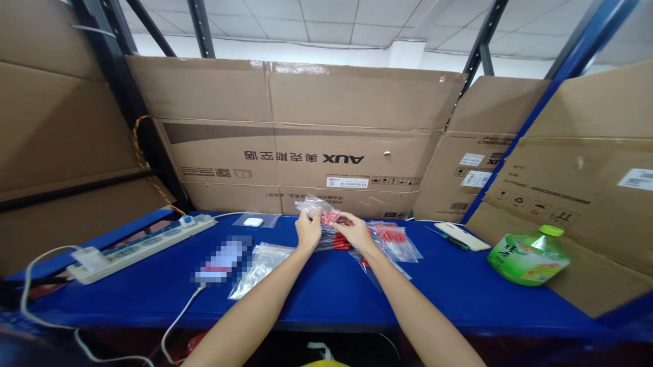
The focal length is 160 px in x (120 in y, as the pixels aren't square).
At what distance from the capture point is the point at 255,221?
59.8 centimetres

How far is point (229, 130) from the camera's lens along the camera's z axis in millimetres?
491

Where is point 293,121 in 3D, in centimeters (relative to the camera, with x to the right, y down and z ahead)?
(-10.9, -24.4, 47.3)

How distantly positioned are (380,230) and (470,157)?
1.468ft

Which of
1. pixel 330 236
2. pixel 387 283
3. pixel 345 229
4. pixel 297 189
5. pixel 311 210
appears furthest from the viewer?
pixel 297 189

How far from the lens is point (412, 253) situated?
48.1 cm

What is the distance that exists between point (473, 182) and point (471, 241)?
10.79 inches

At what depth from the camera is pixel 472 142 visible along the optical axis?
52.3 cm

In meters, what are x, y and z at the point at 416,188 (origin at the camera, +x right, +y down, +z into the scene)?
(0.318, 0.019, 0.604)

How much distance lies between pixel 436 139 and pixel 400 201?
0.998 feet

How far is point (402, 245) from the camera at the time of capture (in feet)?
1.648

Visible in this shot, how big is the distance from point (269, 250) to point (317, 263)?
0.452ft

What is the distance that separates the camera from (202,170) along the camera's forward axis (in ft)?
1.883

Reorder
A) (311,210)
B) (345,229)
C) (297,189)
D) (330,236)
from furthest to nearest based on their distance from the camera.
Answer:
(297,189) > (330,236) > (311,210) > (345,229)

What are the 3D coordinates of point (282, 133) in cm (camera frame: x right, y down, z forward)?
(-14.6, -20.8, 49.1)

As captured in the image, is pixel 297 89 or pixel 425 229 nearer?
pixel 297 89

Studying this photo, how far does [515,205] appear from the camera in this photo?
500 mm

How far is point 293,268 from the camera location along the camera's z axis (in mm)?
342

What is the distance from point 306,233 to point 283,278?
0.128 metres

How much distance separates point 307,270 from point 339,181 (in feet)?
1.155

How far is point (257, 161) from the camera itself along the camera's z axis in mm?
538

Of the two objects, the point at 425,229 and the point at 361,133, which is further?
the point at 425,229

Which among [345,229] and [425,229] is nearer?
[345,229]
